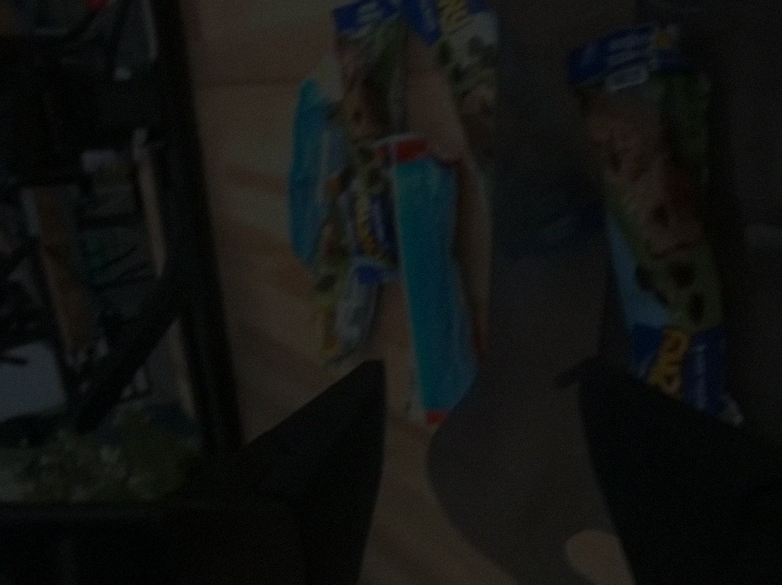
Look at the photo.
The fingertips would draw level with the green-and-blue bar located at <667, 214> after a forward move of 0.053 m.
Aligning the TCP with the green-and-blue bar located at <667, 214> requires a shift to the right.
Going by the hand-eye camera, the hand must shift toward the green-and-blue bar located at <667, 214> up.
